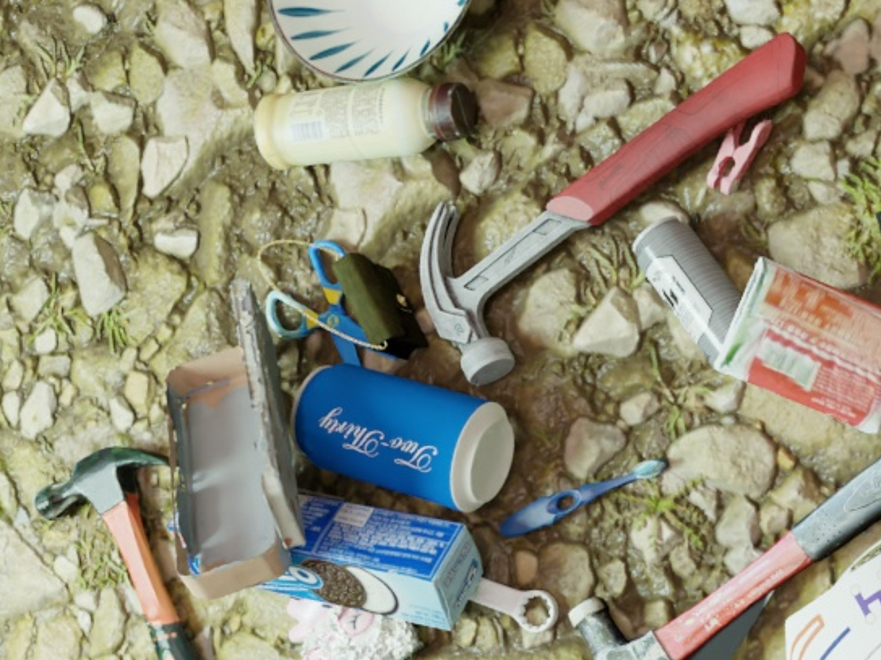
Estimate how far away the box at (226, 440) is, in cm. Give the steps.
Edge pixels: (234, 282), (254, 585)
Actual size ≈ 21.4 cm
Apparent size = √((254 − 234)² + (585 − 282)²) = 304 px
Focal length ≈ 1490 px
Depth = focal length × actual size ÷ apparent size = 1490 × 21.4 ÷ 304 = 104.9 cm
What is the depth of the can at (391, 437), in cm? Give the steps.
Edge pixels: (295, 405), (510, 465)
Actual size ≈ 15.8 cm
Apparent size = √((510 − 295)² + (465 − 405)²) = 223 px
Depth = focal length × actual size ÷ apparent size = 1490 × 15.8 ÷ 223 = 105.6 cm
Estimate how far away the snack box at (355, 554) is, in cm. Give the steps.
Edge pixels: (291, 550), (477, 590)
Actual size ≈ 13.6 cm
Apparent size = √((477 − 291)² + (590 − 550)²) = 190 px
Depth = focal length × actual size ÷ apparent size = 1490 × 13.6 ÷ 190 = 106.7 cm
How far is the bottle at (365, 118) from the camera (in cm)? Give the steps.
Edge pixels: (254, 137), (477, 106)
Actual size ≈ 16.6 cm
Apparent size = √((477 − 254)² + (137 − 106)²) = 225 px
Depth = focal length × actual size ÷ apparent size = 1490 × 16.6 ÷ 225 = 109.9 cm
